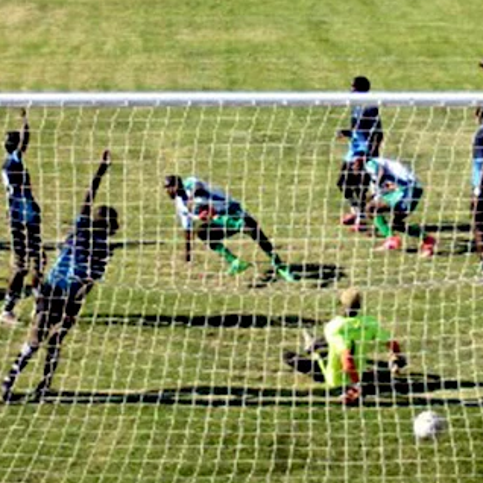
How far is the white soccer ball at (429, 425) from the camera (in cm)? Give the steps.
Edge pixels: (412, 425), (447, 425)
Real size ≈ 31.1 cm
Size in the image = 447 - 412 = 35 px
Focal length ≈ 1830 px
Depth = focal length · real size / size in the image = 1830 · 31.1 / 35 = 1626.1 cm
